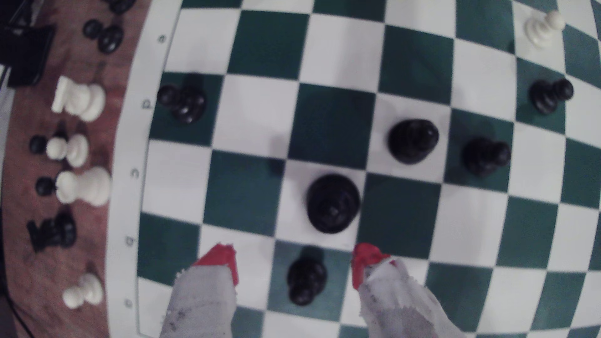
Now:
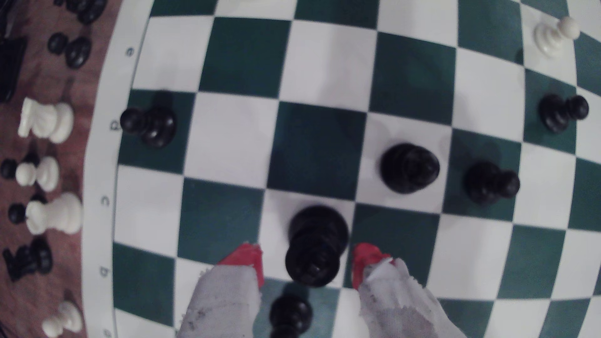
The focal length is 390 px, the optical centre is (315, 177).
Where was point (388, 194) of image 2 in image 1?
[395, 165]
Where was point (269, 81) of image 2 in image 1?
[290, 65]
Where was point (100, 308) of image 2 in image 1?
[123, 278]
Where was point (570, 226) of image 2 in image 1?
[562, 201]
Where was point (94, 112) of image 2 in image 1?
[126, 92]
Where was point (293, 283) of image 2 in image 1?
[310, 245]
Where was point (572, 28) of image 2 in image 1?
[558, 20]
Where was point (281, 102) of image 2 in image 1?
[301, 84]
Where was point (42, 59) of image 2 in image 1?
[72, 45]
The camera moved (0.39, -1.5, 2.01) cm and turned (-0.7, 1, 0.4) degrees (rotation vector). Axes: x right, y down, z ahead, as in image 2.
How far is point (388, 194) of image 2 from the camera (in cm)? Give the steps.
Match in image 1: (395, 165)
Lens distortion: small
Corrected for the turn = (395, 165) rotated by (0.7, -1, -0.4) degrees = (388, 160)
Parallax in y = 160 − 194 = -34 px
Pixels from centre = 160 − 177 = -17 px
Depth = (focal length × move down − pixels from centre × move ahead) / parallax = (390 × (-1.5) − (-17) × 2.01) / (-34) = (-585 − (-34.17)) / (-34) = -550.83 / (-34) = 16.2 cm
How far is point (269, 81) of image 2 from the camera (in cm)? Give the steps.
Match in image 1: (290, 65)
Lens distortion: small
Corrected for the turn = (290, 65) rotated by (0.7, -1, -0.4) degrees = (282, 60)
Parallax in y = 60 − 81 = -21 px
Pixels from centre = 60 − 177 = -117 px
Depth = (focal length × move down − pixels from centre × move ahead) / parallax = (390 × (-1.5) − (-117) × 2.01) / (-21) = (-585 − (-235.17)) / (-21) = -349.83 / (-21) = 16.7 cm
